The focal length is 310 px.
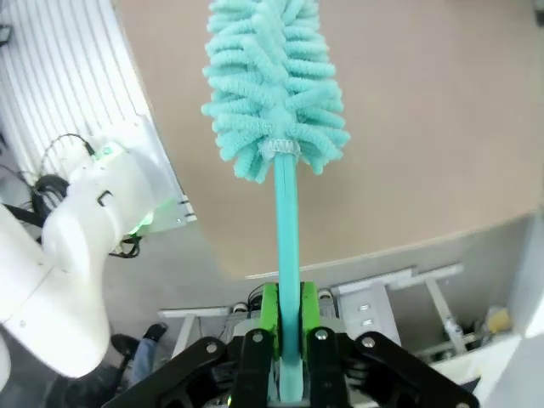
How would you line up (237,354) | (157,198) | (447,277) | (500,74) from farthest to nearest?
(447,277) > (157,198) > (500,74) > (237,354)

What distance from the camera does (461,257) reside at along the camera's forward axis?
1.451 meters

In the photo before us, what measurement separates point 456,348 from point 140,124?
145.6cm

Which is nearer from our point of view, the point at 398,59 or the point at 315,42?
the point at 315,42

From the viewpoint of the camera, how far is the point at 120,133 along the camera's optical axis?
0.527 metres

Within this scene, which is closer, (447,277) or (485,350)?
(485,350)

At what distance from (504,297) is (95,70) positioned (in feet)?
7.819

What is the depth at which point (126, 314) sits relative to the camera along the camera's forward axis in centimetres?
200.9

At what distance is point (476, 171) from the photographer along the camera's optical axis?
387 mm

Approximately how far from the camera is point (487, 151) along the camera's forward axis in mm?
370

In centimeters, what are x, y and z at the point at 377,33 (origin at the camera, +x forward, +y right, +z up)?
(31.4, 13.1, 21.7)

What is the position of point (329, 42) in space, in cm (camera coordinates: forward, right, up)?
(32.5, 7.0, 20.4)

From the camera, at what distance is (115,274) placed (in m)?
1.820

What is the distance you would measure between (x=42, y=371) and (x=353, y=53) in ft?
10.737

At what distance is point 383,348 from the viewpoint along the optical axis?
0.092 meters

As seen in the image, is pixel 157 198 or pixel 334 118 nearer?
pixel 334 118

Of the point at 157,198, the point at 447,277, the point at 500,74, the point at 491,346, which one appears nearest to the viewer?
the point at 500,74

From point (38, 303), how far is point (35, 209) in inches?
19.45

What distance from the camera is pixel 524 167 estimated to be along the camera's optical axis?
0.374 meters

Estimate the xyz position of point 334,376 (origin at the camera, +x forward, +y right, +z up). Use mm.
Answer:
(80, 19, -49)

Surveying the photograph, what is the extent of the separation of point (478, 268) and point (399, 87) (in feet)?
5.315

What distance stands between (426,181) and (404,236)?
0.319 feet

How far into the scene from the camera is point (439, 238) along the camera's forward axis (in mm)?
448
